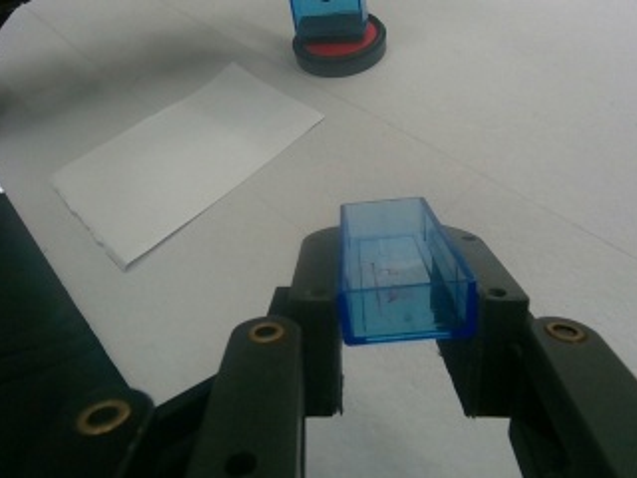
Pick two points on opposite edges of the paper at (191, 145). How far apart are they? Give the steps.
True span ≈ 14.9 cm
Opposite edges: (86, 224), (270, 87)
Apparent span = √((270 − 86)² + (224 − 87)²) = 229 px
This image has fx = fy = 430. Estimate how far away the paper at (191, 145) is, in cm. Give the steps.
Distance = focal length × true span ÷ apparent span = 430 × 14.9 ÷ 229 = 28.0 cm
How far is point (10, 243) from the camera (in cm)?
26.0
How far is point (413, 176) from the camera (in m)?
0.243
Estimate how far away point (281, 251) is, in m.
0.224
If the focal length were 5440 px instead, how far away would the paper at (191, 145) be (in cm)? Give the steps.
Distance = focal length × true span ÷ apparent span = 5440 × 14.9 ÷ 229 = 354.0 cm
